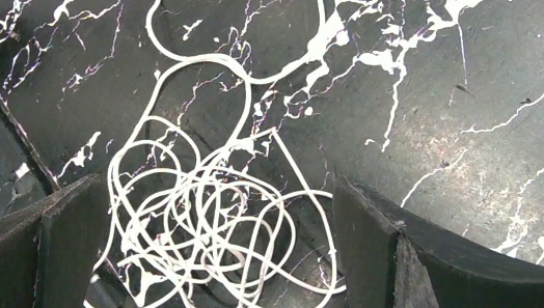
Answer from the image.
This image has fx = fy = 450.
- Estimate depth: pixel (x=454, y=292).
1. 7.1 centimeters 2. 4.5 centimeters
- 1
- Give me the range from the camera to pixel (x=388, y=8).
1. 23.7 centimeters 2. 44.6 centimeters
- 1
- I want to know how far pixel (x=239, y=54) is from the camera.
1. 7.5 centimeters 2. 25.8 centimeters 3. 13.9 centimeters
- 2
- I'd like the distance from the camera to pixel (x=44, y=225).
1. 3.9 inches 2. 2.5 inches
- 1
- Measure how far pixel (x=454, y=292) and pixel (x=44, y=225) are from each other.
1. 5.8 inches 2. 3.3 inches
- 2
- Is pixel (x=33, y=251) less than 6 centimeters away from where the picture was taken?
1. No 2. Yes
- 1
